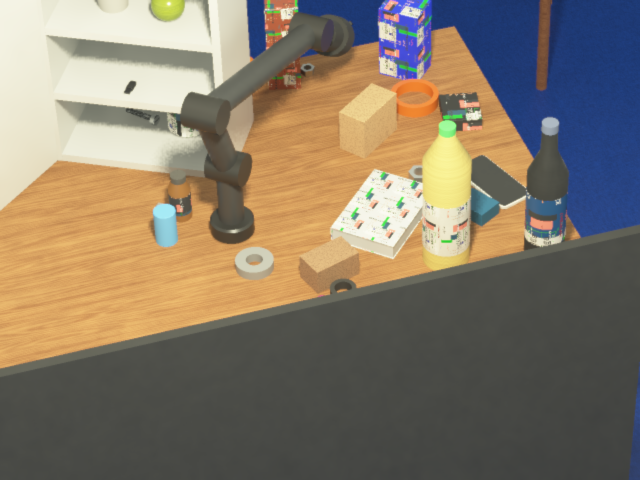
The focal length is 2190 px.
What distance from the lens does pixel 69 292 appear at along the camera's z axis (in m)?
4.043

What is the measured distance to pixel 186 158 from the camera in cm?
430.3

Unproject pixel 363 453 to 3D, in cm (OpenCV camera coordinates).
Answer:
(7.8, 38.2, 391.5)

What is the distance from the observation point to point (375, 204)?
4.159 metres

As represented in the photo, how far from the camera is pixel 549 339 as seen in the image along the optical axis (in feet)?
12.690

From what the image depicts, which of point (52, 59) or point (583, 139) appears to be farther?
point (583, 139)

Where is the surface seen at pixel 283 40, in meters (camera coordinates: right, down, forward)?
(-0.068, -0.374, 4.112)

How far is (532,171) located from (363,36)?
6.543 feet

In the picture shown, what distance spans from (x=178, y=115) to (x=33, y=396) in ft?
2.948

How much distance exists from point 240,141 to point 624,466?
978 millimetres

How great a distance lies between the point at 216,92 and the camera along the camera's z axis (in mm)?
3911

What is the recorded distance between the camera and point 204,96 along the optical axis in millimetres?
3878

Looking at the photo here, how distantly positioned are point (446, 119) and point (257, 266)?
0.554 metres

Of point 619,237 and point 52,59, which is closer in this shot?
point 619,237

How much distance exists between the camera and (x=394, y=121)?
4.357m

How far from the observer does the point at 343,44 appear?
4.347m
